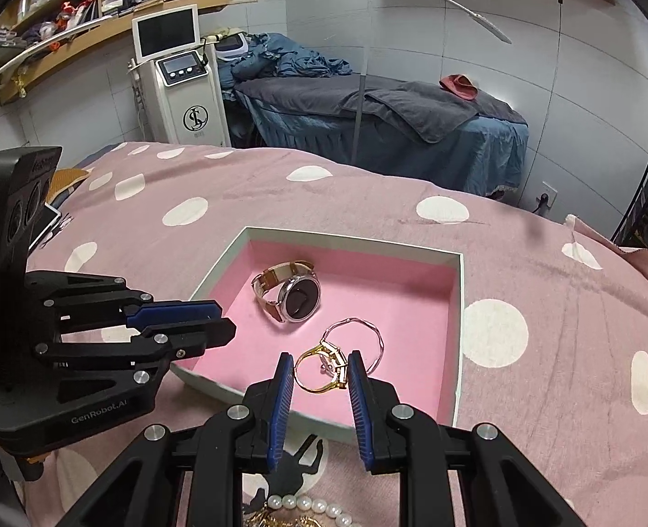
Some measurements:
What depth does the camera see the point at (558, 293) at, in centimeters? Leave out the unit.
20.8

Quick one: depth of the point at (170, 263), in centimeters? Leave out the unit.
29.1

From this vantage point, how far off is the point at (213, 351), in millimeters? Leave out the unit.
218

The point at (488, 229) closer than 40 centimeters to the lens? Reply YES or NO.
YES

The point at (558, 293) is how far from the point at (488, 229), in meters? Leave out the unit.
0.116

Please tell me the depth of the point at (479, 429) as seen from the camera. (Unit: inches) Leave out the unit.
2.4

